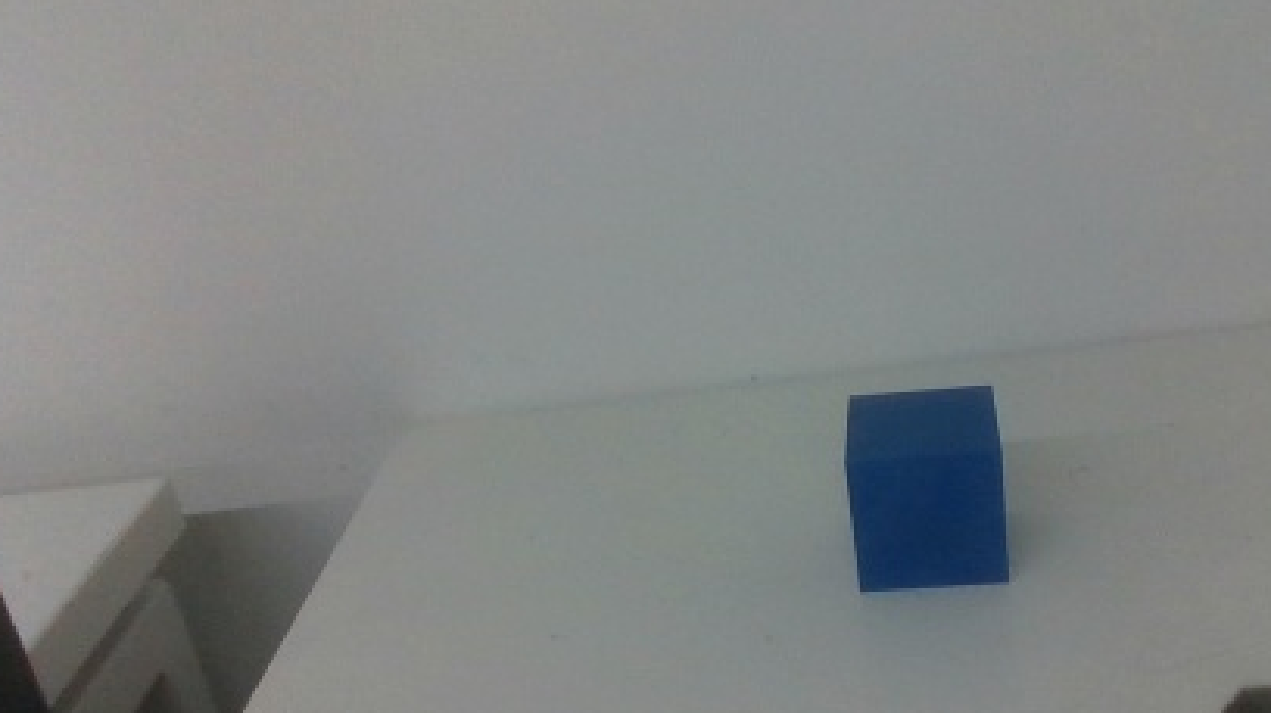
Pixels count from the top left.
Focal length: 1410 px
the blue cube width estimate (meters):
0.049
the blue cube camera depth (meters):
0.454
